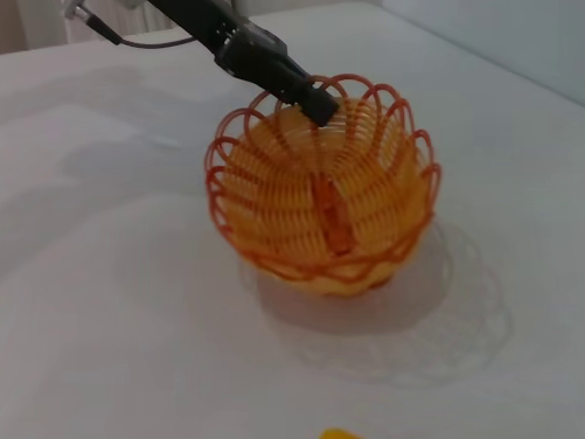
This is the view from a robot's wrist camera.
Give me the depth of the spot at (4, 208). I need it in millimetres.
Approximately 481 millimetres.
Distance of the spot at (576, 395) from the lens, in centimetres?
Approximately 31.5 centimetres.
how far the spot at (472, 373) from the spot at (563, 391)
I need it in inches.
Approximately 1.6 inches.
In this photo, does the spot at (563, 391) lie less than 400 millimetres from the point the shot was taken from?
Yes.
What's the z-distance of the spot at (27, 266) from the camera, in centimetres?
Approximately 42.3 centimetres.
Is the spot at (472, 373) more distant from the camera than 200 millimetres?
Yes.
